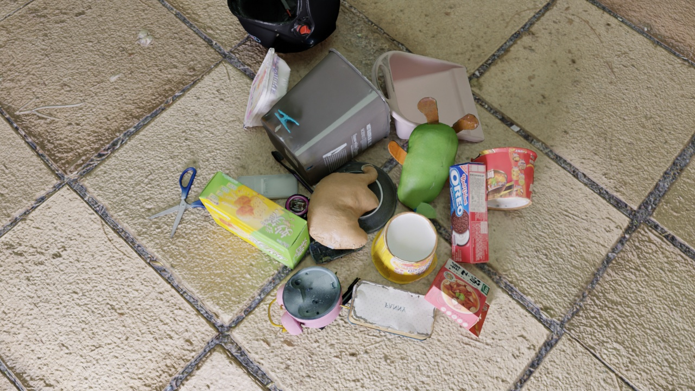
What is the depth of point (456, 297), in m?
0.962
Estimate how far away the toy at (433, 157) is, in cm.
107.3
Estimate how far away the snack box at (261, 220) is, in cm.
100.6
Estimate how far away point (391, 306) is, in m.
0.959
